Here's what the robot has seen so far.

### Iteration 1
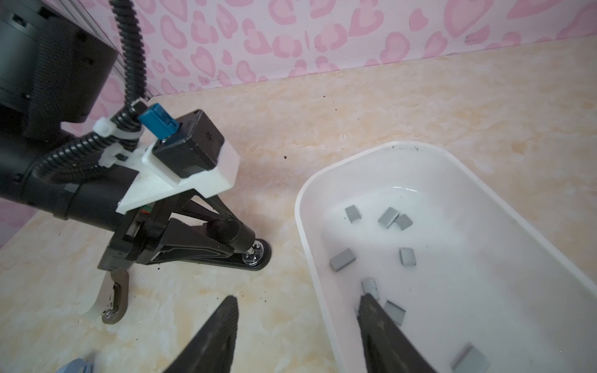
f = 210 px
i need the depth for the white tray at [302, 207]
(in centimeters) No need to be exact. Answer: 22cm
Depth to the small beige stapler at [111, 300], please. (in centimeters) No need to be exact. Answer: 26cm

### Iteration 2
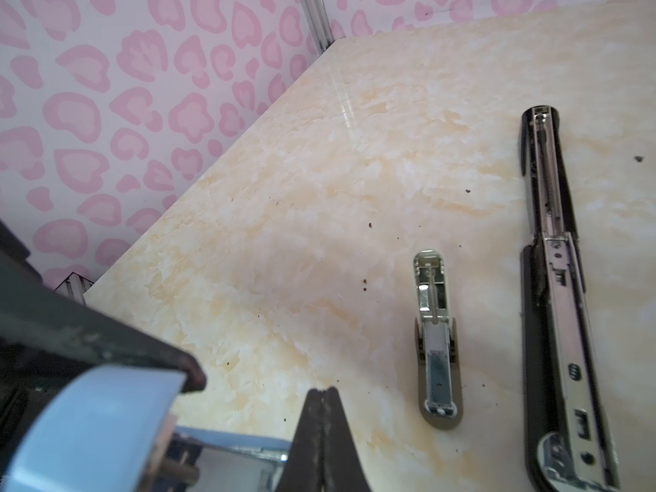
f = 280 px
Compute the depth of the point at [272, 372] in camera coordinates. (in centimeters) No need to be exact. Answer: 25cm
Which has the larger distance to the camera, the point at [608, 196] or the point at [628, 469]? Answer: the point at [608, 196]
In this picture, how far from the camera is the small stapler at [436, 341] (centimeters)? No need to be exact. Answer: 19cm

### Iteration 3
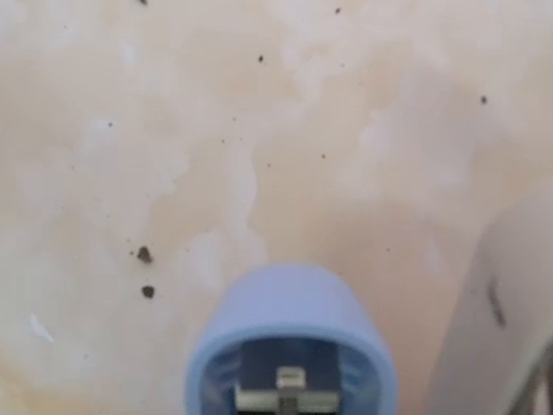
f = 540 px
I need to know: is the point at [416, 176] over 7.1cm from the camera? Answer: yep
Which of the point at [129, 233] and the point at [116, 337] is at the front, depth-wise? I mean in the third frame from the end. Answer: the point at [129, 233]

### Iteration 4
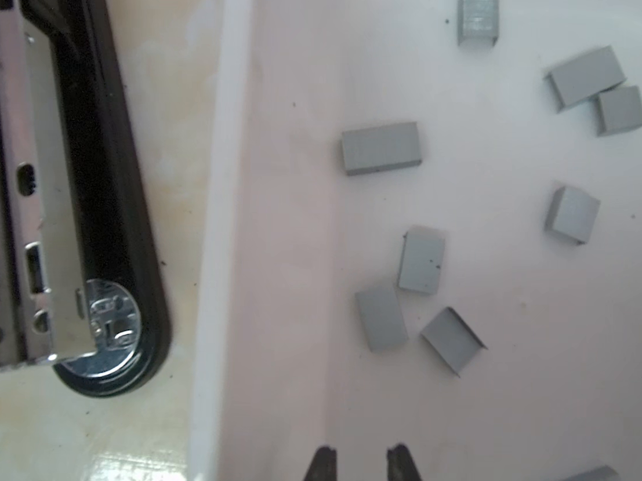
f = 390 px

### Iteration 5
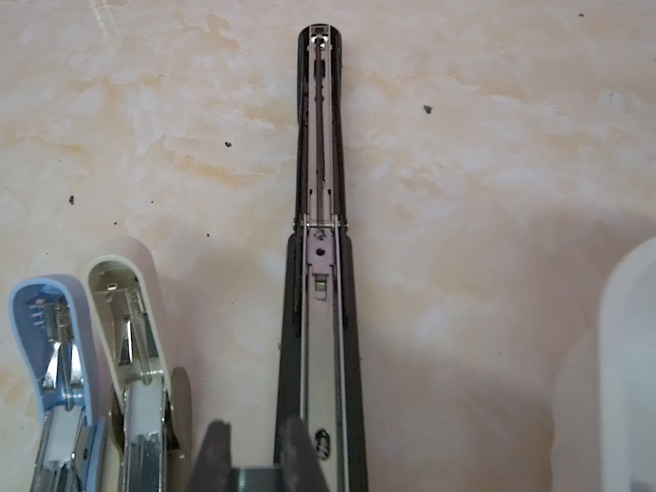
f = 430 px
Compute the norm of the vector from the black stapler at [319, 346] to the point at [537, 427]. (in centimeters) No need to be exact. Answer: 9cm
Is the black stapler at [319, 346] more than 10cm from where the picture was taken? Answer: yep
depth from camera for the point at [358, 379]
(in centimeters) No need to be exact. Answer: 17cm

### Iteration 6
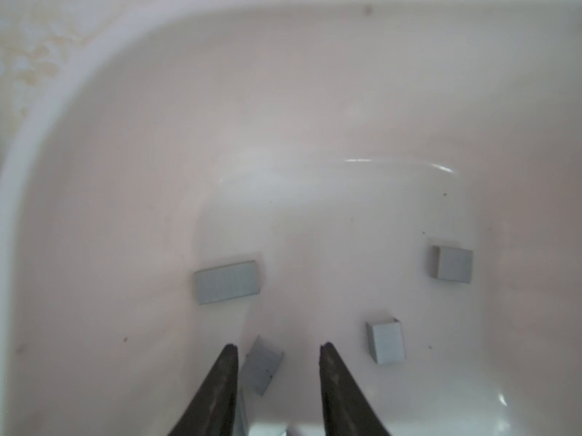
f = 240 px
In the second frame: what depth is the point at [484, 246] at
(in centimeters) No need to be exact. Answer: 24cm
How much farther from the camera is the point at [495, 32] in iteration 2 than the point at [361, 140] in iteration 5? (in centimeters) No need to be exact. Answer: 15cm
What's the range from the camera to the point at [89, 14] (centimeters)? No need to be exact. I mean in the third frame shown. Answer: 14cm
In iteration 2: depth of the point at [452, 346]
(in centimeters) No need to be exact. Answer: 19cm
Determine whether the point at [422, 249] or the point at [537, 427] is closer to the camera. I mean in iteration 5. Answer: the point at [537, 427]
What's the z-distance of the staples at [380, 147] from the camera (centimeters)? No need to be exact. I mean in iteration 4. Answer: 13cm
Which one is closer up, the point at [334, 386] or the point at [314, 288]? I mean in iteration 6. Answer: the point at [334, 386]
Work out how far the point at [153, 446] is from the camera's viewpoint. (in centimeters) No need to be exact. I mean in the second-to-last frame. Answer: 16cm
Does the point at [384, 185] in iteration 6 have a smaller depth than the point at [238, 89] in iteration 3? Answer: yep
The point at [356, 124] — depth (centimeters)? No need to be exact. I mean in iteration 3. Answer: 13cm
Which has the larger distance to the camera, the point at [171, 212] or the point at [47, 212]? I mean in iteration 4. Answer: the point at [171, 212]
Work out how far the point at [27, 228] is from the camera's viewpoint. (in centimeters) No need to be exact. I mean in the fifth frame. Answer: 22cm
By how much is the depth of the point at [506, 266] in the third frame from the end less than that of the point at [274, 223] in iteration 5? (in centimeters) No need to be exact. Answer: 11cm
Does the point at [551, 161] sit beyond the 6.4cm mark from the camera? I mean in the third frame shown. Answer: yep
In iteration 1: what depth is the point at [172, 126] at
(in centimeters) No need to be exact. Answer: 13cm
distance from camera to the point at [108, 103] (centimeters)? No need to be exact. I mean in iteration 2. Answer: 46cm
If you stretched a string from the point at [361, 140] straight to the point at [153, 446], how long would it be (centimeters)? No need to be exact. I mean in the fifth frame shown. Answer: 18cm
